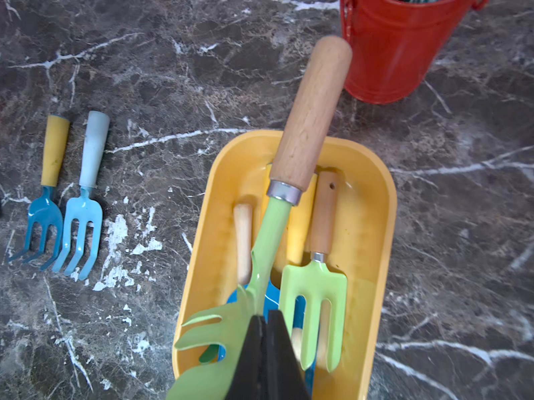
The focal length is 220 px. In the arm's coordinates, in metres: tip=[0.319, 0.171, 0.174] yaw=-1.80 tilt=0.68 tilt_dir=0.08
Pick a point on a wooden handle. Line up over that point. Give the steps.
Wooden handle: at (327, 68)
Spot straight below the gripper: (297, 280)
Gap right in the picture ~ 0.030 m
Gap up in the picture ~ 0.120 m
Picture right, in the arm's axes = (cos(yaw), sin(yaw)) = (cos(-1.80), sin(-1.80)) = (-0.227, -0.974)
Picture up, in the arm's axes = (-sin(yaw), cos(yaw)) = (0.974, -0.227)
Move = gap right * picture right + gap up * picture up = 0.030 * (-0.227, -0.974) + 0.120 * (0.974, -0.227) = (0.110, -0.056) m
New position = tip + move = (0.319, 0.171) + (0.110, -0.056) = (0.429, 0.115) m
Length of the move = sqrt(0.110**2 + (-0.056)**2) = 0.123 m
Lined up to begin with (within 0.02 m)? 0.123 >= 0.02, so no
